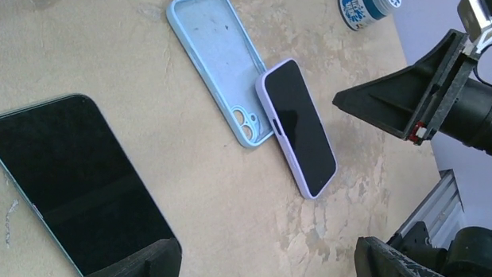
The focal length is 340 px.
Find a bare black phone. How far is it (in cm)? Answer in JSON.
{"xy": [50, 140], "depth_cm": 22.6}
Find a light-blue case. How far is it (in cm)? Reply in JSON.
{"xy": [205, 22], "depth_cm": 32.9}
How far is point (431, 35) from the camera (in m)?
0.62
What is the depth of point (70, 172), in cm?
23.2
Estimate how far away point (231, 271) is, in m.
0.32
